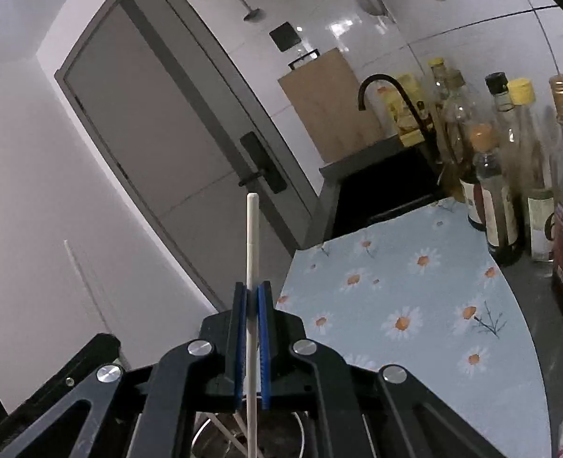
What is the depth value of the daisy-print mat near (x=418, y=284)? Tell me briefly.
Estimated at 42.3 centimetres.
How much further away from here is pixel (x=121, y=295) than pixel (x=251, y=125)? Tell me briefly.
by 18.4 centimetres
how far away is pixel (x=355, y=4) from the camera in this shot
Tell me briefly.
Close to 74.6 centimetres.
distance camera pixel (x=389, y=27)
Tell me briefly.
Looks like 76.5 centimetres.
